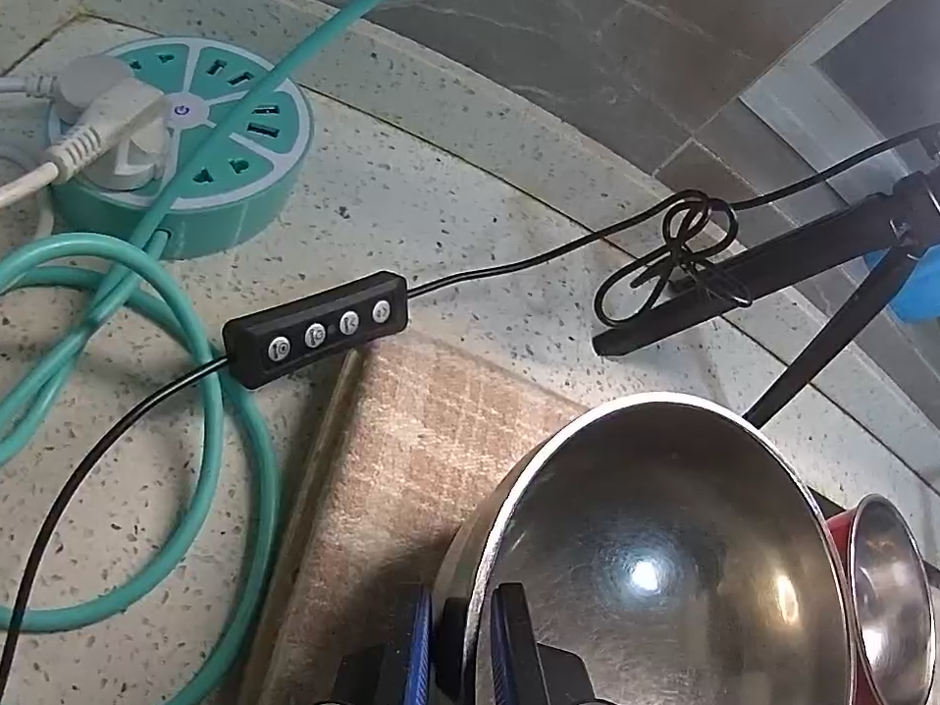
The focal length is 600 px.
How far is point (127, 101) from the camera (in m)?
0.15
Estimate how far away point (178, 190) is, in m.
0.18
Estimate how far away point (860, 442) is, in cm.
42.9
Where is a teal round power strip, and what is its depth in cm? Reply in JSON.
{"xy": [230, 198], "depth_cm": 19.9}
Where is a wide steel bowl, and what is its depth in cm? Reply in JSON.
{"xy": [666, 548], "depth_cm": 18.0}
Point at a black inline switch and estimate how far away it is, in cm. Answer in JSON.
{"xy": [268, 344], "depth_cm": 18.1}
